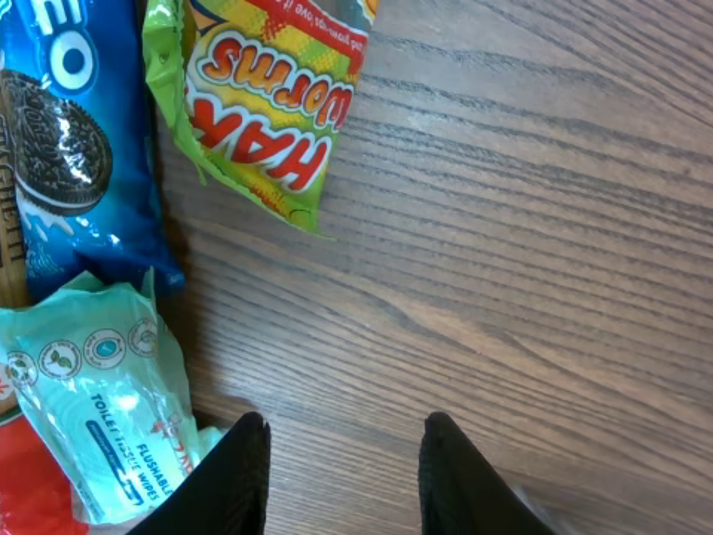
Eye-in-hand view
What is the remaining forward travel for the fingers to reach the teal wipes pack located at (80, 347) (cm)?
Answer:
The teal wipes pack located at (80, 347): 7.0 centimeters.
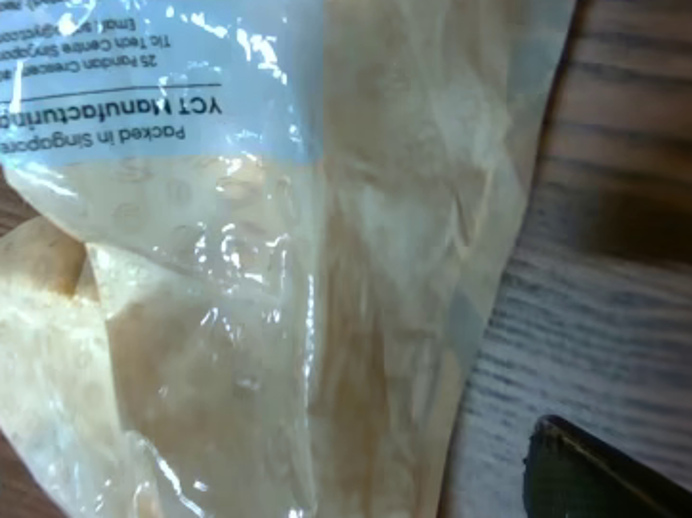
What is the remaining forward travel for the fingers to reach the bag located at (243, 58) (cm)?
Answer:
The bag located at (243, 58): 1.7 centimeters.
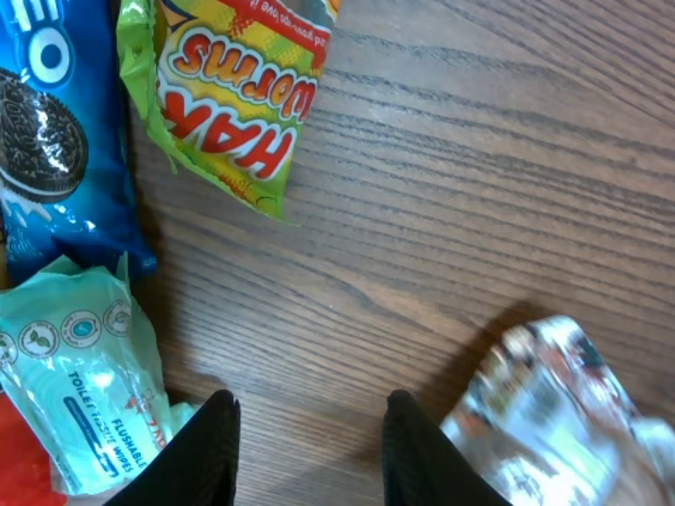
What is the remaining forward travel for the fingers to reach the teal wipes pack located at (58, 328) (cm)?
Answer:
The teal wipes pack located at (58, 328): 7.0 centimeters.
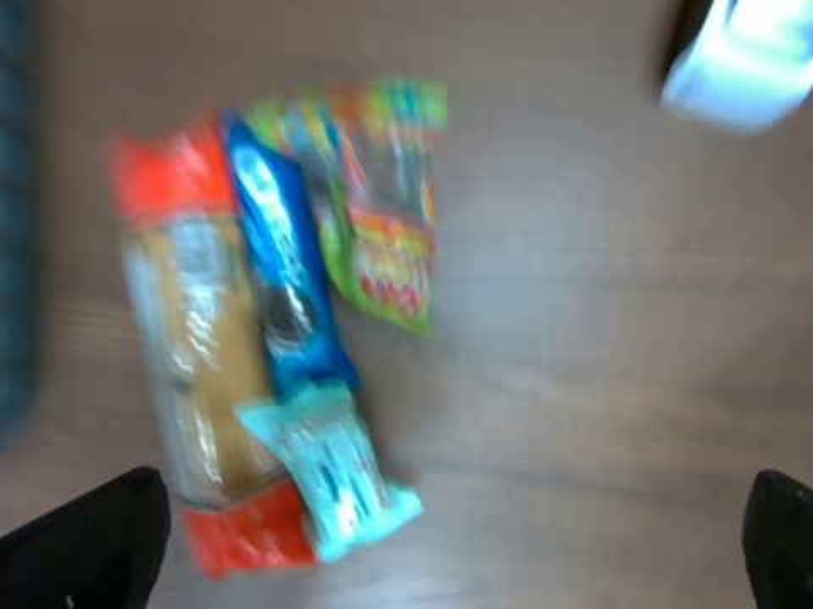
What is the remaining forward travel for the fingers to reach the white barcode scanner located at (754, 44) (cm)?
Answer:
The white barcode scanner located at (754, 44): 33.2 centimeters.
